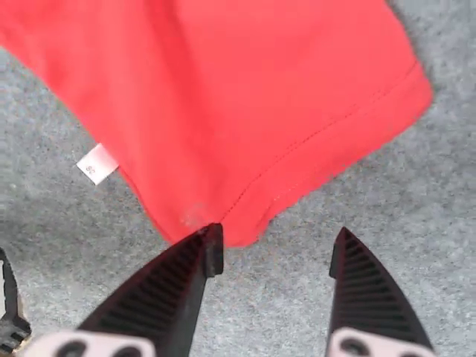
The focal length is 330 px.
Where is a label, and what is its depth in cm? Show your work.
Position in the image: (96, 164)
Opposite edges: (87, 153), (107, 176)
Size in pixels = √((107 − 87)² + (176 − 153)²) = 30 px
Physical size ≈ 1.6 cm
Distance = focal length × physical size ÷ size in pixels = 330 × 1.6 ÷ 30 = 17.6 cm
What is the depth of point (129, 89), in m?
0.17
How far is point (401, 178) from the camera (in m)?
0.19
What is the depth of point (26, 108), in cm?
17.5
